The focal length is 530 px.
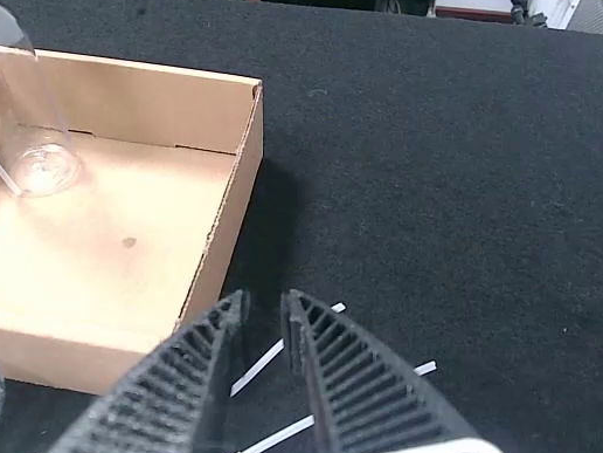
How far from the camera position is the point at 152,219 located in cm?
29.6

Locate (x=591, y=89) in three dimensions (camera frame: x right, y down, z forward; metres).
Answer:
(0.207, -0.098, 0.380)

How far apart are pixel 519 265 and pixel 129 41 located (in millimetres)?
320

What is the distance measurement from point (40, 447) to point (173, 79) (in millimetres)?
188

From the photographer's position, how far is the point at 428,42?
41.0 centimetres

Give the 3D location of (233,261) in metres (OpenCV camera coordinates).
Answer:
(-0.036, 0.018, 0.278)

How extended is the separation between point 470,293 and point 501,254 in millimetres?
33

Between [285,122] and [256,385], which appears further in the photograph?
[285,122]

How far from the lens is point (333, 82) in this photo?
14.87 inches

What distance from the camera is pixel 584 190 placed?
31.8 centimetres

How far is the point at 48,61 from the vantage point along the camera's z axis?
11.82 inches

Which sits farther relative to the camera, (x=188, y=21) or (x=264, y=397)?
(x=188, y=21)

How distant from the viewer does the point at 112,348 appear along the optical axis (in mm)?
186

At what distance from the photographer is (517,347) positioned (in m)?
0.253

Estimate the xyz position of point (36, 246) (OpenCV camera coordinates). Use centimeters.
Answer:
(-14.0, 1.1, 28.2)

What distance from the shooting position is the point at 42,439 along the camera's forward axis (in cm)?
21.9

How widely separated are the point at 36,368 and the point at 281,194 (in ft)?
0.502

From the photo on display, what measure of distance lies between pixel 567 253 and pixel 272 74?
22.6 cm

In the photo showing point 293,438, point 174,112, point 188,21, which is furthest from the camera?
point 188,21

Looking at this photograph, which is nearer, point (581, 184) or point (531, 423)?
point (531, 423)

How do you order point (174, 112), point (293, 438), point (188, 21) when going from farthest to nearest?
point (188, 21), point (174, 112), point (293, 438)

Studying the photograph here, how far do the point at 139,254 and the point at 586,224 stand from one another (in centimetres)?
24.7

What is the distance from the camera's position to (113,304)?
26.1cm
